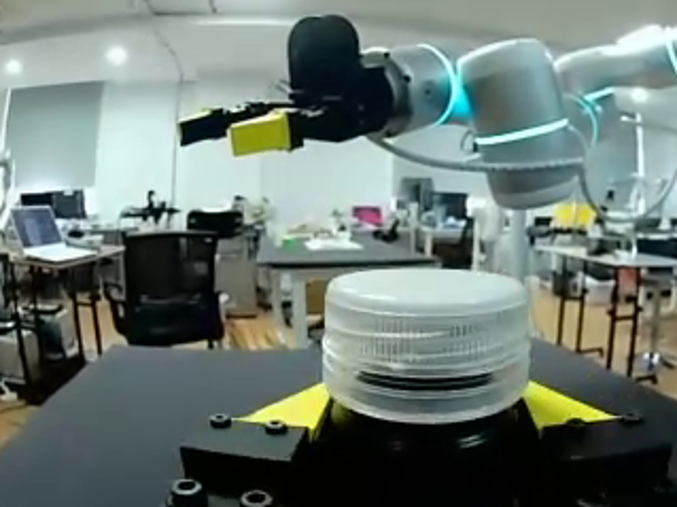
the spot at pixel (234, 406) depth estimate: 49.2 cm
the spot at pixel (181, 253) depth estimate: 191.1 cm
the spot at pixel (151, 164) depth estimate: 386.9 cm
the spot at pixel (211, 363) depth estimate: 61.7 cm
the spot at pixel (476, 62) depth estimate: 38.7 cm
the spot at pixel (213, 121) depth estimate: 36.1 cm
